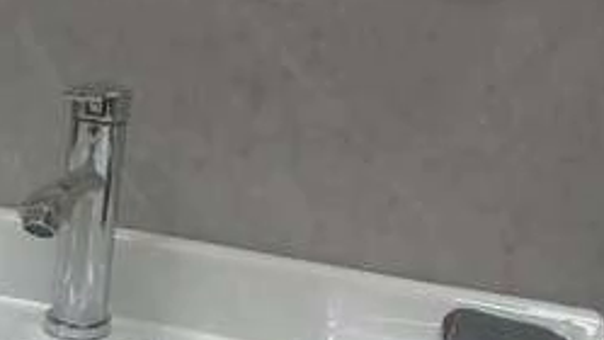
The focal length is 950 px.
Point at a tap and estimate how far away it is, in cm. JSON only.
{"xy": [71, 210], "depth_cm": 62.8}
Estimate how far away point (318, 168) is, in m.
0.77
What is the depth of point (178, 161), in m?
0.77
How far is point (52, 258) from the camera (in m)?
0.76
